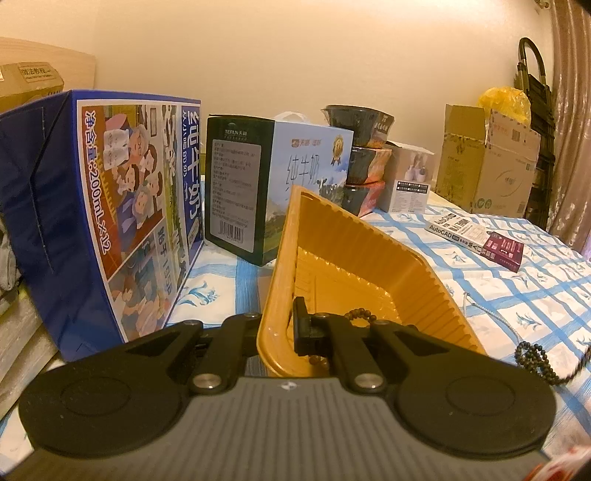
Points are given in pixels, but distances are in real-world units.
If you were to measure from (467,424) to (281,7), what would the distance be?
4.489 feet

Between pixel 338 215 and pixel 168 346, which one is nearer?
pixel 168 346

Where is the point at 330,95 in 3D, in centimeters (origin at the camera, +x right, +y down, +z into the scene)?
(19.3, -62.9, 112.7)

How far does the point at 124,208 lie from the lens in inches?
6.66

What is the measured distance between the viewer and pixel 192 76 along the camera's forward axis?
39.81 inches

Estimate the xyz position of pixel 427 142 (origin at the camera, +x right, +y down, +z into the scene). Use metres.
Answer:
(0.740, -0.483, 1.264)

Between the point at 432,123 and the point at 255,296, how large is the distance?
137.2 centimetres

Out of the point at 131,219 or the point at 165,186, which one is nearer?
the point at 131,219

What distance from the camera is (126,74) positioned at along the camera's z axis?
94.5cm

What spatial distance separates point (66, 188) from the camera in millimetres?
114

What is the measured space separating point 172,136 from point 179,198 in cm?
7.4

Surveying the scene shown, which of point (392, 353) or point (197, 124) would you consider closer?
point (392, 353)

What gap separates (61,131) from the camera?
0.100m

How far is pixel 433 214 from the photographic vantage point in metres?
0.741

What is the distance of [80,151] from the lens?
0.111 meters

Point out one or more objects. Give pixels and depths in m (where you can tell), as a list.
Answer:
- brown bead bracelet (359, 315)
- book (476, 236): 0.551 m
- blue milk carton box (95, 214): 0.134 m
- thin white pearl necklace (491, 315)
- small white box (410, 180): 0.672 m
- blue checked tablecloth (547, 296)

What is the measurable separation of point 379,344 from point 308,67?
1.252 metres

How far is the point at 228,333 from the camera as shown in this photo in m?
0.086
